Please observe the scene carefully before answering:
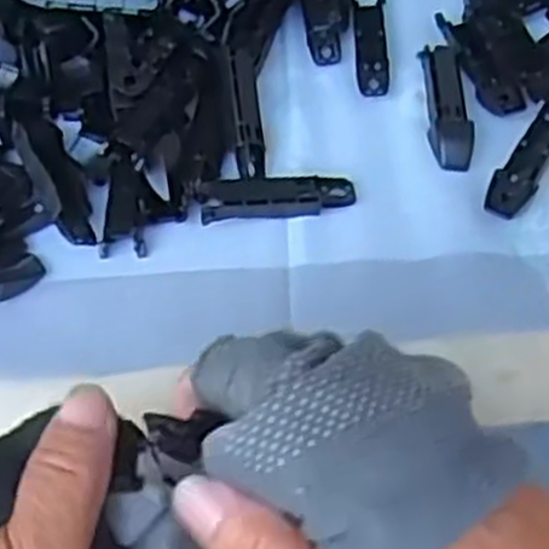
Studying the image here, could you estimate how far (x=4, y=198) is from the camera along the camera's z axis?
0.417 metres

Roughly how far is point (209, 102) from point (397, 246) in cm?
10.9

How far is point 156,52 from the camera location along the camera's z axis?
1.399ft

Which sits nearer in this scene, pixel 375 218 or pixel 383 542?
pixel 383 542

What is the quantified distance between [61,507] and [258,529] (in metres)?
0.055

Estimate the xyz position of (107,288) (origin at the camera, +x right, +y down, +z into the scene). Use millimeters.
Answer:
(-69, 6, 402)

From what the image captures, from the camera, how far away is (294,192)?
0.406 meters

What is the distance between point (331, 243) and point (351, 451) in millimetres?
166

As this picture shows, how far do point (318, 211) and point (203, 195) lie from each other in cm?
4.9

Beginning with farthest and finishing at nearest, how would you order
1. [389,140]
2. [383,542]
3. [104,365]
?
[389,140] > [104,365] > [383,542]

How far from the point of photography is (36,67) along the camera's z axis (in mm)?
450

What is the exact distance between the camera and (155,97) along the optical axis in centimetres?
41.2

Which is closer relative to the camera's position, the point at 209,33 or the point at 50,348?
the point at 50,348

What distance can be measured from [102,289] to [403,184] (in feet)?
0.443

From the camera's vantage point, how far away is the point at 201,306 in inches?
15.64

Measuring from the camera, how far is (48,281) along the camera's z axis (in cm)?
40.2

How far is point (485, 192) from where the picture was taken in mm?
404

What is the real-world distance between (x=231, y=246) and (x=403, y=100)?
11.0 cm

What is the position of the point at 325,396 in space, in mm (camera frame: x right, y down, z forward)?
(14, 32, 252)

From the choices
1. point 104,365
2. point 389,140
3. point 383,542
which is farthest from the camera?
point 389,140

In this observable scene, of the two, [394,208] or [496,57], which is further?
[496,57]

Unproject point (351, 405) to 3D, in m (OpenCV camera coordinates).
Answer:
(0.020, 0.035, 0.254)

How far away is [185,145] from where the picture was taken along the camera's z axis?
0.422 m
